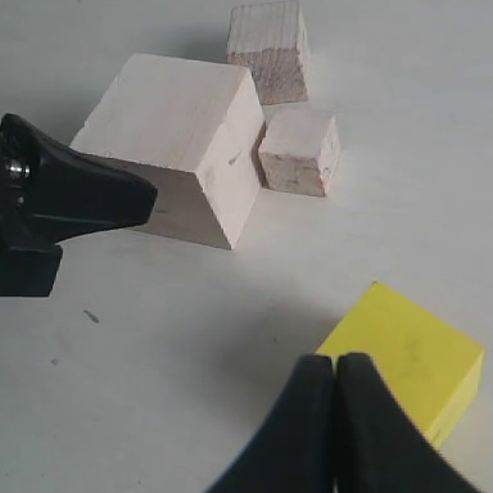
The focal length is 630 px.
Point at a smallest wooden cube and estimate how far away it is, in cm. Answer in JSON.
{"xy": [298, 149], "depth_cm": 38.2}
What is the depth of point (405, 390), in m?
0.27
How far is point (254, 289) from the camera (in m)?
0.38
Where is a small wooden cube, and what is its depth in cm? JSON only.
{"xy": [267, 48], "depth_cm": 41.9}
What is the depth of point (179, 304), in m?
0.38
